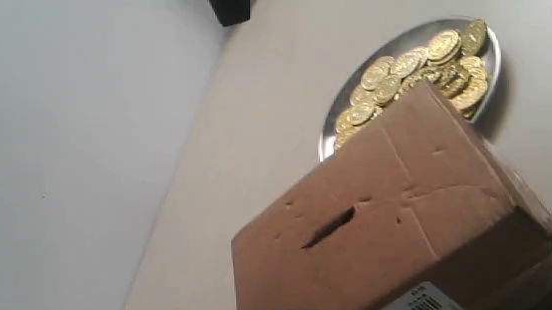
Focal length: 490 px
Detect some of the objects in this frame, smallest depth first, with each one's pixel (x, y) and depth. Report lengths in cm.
- gold coin: [475, 90], 41.9 cm
- gold coin: [478, 73], 43.1 cm
- gold coin: [459, 83], 43.7 cm
- gold coin: [468, 62], 45.1 cm
- gold coin: [474, 36], 45.4 cm
- gold coin: [430, 74], 47.7 cm
- gold coin: [443, 43], 48.7 cm
- gold coin: [421, 51], 50.7 cm
- gold coin: [407, 63], 51.3 cm
- gold coin: [386, 91], 51.3 cm
- round metal tray: [420, 35], 52.0 cm
- gold coin: [342, 138], 53.0 cm
- gold coin: [359, 114], 53.1 cm
- gold coin: [377, 72], 54.1 cm
- gold coin: [342, 124], 54.5 cm
- gold coin: [359, 95], 54.7 cm

